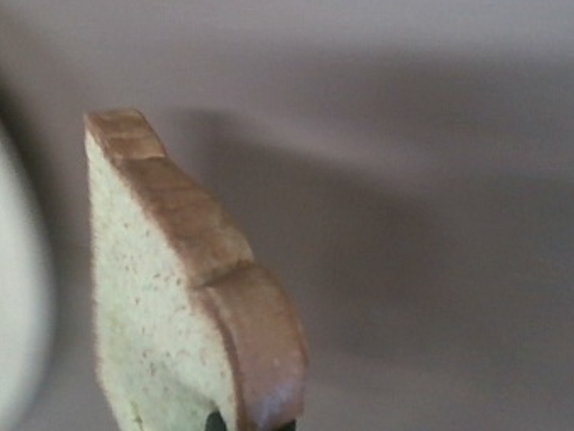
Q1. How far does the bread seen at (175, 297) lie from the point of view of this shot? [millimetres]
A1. approx. 160 mm

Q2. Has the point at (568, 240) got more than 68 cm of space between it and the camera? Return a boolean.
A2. false

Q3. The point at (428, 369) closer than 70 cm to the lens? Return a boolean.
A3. true

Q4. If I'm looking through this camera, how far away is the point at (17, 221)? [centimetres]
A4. approx. 31.8 cm

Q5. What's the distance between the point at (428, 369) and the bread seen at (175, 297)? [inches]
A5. approx. 8.0 in

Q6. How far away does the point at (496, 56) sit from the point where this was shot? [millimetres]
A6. approx. 279 mm

